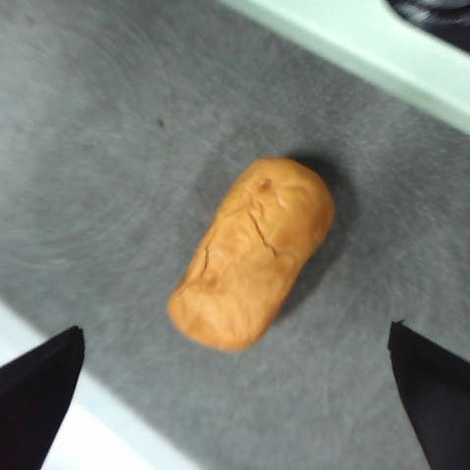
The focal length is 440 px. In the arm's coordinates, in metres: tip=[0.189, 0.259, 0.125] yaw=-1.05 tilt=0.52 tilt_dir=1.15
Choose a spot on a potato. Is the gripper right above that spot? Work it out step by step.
Potato: pixel (274, 215)
Spot straight below the gripper: (302, 302)
Offset right in the picture ~ -0.004 m
Offset up in the picture ~ 0.039 m
Picture right, in the arm's axes = (cos(yaw), sin(yaw)) = (cos(-1.05), sin(-1.05)) = (0.498, -0.867)
Picture up, in the arm's axes = (-sin(yaw), cos(yaw)) = (0.867, 0.498)
Move = offset right * picture right + offset up * picture up = -0.004 * (0.498, -0.867) + 0.039 * (0.867, 0.498) = (0.032, 0.023) m
New position = tip + move = (0.189, 0.259) + (0.032, 0.023) = (0.221, 0.282) m
Length of the move = sqrt(0.032**2 + 0.023**2) = 0.039 m
Lined up (within 0.02 m)? 0.039 >= 0.02, so no
